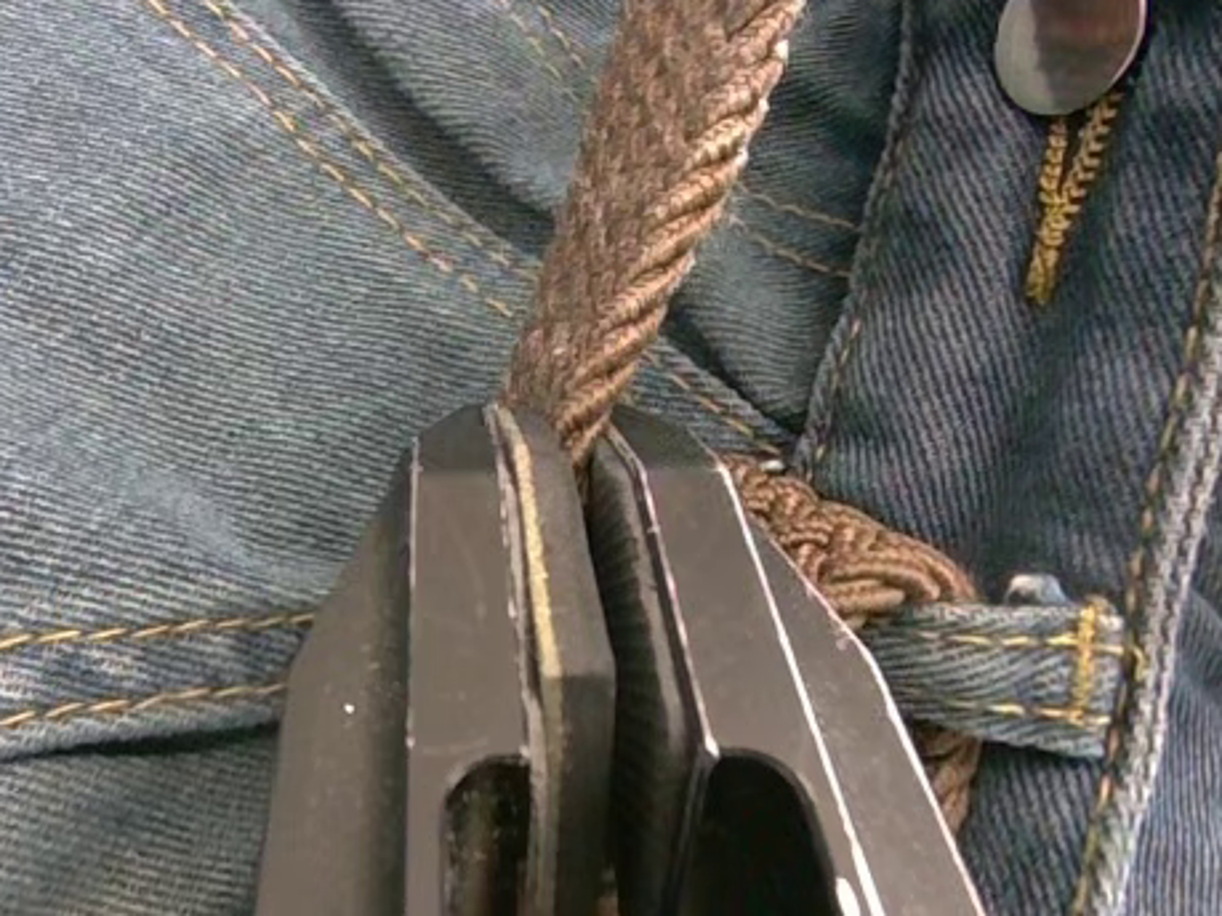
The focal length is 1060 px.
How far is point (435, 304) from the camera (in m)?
0.124
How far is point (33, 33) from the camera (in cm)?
12.4
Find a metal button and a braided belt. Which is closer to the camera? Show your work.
Metal button: pixel (1074, 25), depth ≈ 10.9 cm
Braided belt: pixel (664, 131), depth ≈ 8.8 cm
Depths: 8.8 < 10.9
Answer: braided belt
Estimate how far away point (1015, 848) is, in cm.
8.6
